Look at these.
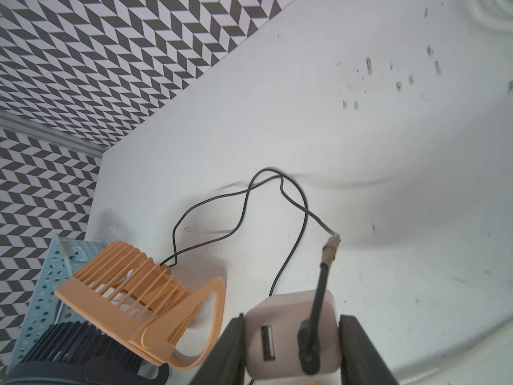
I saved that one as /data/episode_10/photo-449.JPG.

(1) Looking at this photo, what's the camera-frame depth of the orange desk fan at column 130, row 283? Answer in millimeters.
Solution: 212 millimeters
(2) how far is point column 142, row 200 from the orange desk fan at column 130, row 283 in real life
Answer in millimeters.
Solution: 286 millimeters
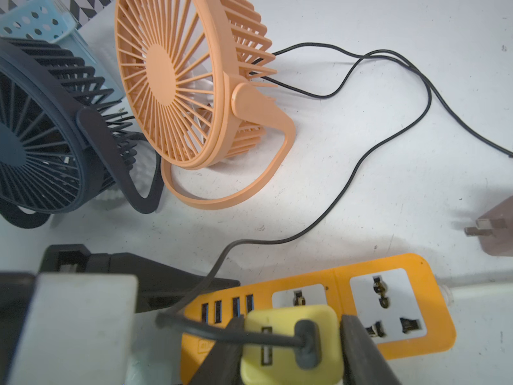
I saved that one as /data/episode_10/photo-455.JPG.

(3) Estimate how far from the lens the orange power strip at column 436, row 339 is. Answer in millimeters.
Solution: 100 millimeters
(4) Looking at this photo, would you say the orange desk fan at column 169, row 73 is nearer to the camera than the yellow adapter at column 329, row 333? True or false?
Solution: false
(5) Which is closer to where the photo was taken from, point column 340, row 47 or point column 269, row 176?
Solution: point column 269, row 176
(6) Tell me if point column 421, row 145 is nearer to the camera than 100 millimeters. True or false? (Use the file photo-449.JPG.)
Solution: false
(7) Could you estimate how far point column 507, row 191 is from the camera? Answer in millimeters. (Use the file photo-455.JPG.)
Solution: 148 millimeters
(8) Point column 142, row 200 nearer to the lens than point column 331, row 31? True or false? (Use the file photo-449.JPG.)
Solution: false
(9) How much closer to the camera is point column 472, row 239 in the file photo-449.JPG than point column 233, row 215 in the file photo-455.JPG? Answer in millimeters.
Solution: 69 millimeters
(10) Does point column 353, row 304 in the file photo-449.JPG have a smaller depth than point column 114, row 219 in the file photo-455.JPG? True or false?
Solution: true
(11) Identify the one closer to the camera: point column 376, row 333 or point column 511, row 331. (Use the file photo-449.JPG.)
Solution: point column 511, row 331
